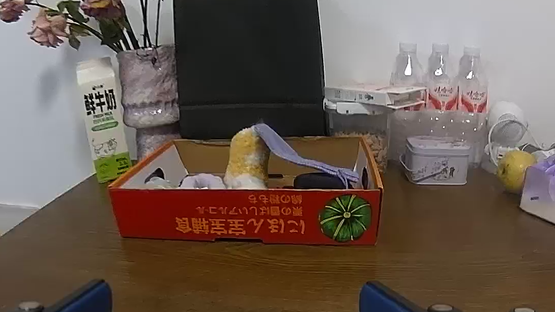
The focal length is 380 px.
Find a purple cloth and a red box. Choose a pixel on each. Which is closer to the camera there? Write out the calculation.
Purple cloth: pixel (276, 144), depth: about 46.4 cm
Red box: pixel (276, 213), depth: about 41.7 cm
Depths: 41.7 < 46.4
Closer: red box
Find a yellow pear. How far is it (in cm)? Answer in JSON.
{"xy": [512, 167], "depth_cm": 46.7}
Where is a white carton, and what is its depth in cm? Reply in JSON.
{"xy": [101, 95], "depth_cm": 64.4}
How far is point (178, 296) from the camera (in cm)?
36.0
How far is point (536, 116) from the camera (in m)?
0.562
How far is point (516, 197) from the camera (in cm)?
48.0
